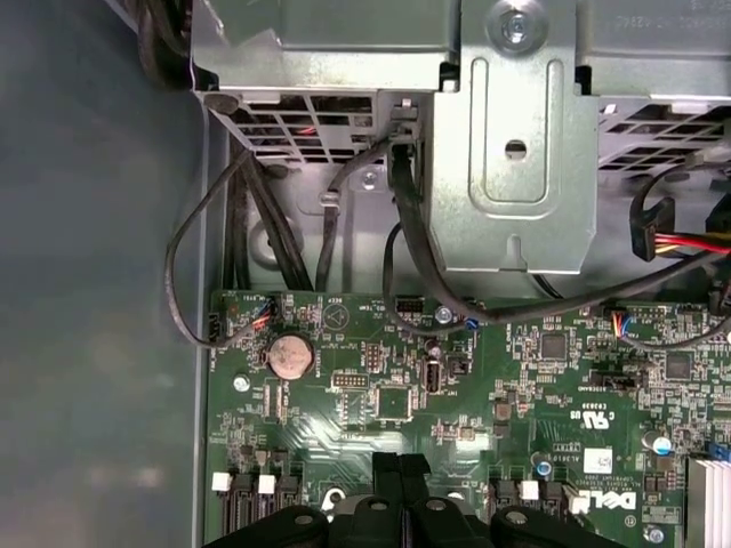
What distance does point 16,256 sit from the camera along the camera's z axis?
4.04 inches

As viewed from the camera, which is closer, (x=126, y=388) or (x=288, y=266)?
(x=126, y=388)

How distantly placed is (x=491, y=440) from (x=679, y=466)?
88 mm

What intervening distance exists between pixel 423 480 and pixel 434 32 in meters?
0.130

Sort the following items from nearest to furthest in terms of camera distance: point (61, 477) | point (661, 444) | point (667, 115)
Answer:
point (61, 477) → point (667, 115) → point (661, 444)

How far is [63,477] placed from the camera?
0.120 meters

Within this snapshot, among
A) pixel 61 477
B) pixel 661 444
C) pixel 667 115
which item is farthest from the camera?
pixel 661 444

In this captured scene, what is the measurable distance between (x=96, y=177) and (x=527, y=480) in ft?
0.697

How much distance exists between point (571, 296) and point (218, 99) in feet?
0.592

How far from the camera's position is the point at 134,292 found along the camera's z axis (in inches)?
6.04

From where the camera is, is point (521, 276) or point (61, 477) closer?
point (61, 477)

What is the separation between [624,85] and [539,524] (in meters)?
0.123

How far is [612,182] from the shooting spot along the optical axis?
22.5 cm

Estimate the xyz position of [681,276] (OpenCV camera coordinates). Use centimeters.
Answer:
(15.7, -0.2, 22.3)

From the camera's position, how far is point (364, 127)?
0.553 ft

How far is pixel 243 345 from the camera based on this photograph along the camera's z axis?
0.705 ft

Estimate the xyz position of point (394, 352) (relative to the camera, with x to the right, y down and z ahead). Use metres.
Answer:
(0.014, 0.034, 0.213)

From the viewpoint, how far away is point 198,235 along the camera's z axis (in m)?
0.203

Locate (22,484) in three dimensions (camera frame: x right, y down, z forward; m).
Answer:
(-0.081, 0.049, 0.106)

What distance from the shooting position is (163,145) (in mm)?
172

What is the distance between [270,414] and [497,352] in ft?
0.366

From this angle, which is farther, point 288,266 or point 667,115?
point 288,266

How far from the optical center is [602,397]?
0.689 ft
